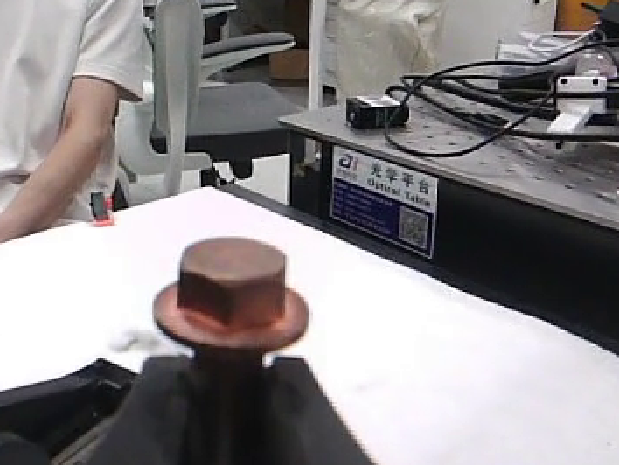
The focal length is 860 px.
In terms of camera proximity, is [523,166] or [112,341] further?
[523,166]

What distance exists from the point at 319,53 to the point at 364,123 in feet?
8.745

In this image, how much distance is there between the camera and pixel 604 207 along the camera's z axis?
23.26 inches

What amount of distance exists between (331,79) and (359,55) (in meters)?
0.283

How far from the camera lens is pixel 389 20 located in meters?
3.089

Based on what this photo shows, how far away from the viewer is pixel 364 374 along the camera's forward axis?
1.629ft

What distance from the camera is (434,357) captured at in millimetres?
517

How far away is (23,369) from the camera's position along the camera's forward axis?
0.488 m

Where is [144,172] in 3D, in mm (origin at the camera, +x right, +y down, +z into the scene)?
(-382, -139, 1931)

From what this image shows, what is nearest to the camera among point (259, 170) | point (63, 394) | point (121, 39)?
point (63, 394)

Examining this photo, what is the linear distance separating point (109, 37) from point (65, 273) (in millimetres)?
656

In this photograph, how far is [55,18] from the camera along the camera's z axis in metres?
1.160

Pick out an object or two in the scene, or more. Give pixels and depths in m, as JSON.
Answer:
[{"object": "bolt", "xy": [229, 296], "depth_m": 0.094}]

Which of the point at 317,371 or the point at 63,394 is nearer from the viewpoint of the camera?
the point at 63,394

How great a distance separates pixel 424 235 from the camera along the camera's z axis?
0.699 metres

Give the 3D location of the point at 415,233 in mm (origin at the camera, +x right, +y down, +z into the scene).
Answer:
(86, 0, 705)

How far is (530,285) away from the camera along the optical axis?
2.070 ft

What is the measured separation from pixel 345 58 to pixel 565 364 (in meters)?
2.856
